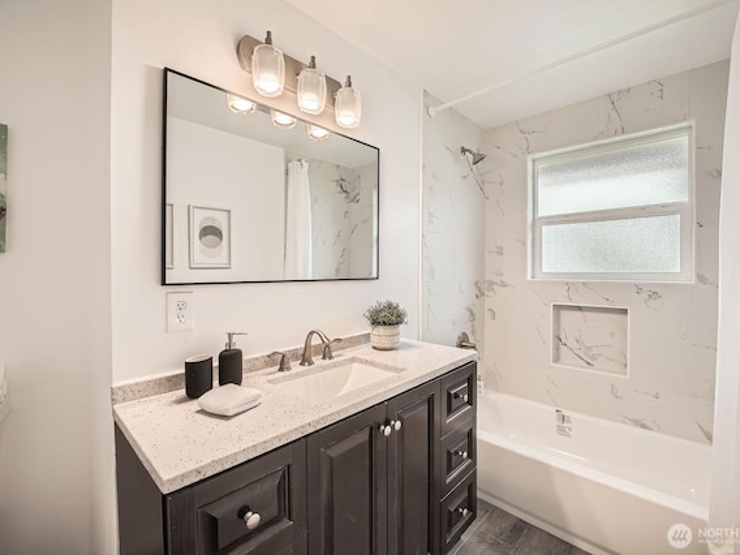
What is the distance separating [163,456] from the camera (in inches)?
29.0

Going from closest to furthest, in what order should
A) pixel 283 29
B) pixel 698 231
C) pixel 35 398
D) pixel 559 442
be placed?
1. pixel 35 398
2. pixel 283 29
3. pixel 698 231
4. pixel 559 442

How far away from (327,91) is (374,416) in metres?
1.44

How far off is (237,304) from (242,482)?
675 mm

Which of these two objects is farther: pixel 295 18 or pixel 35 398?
pixel 295 18

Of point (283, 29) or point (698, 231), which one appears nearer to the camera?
point (283, 29)

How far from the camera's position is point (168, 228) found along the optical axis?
1.12 m

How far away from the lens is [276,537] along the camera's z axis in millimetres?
818

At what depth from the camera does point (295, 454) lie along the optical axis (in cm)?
87

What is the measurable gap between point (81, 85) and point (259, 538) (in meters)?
1.59

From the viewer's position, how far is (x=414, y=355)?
5.19 ft

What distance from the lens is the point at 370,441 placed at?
1.08m

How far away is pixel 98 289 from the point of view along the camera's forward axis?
3.64 feet

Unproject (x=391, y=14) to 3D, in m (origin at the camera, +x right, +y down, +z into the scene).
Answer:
(0.10, -1.21, 1.54)

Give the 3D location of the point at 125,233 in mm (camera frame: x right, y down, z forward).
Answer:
(-755, -135, 1036)

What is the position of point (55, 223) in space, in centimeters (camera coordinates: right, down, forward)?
(-109, -19, 116)

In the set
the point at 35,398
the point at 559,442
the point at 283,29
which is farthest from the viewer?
the point at 559,442

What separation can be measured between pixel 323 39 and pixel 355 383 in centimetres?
161

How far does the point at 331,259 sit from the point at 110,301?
870 mm

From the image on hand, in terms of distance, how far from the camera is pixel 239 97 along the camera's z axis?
50.5 inches

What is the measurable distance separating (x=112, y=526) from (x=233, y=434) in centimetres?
65

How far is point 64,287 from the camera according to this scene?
1182 millimetres
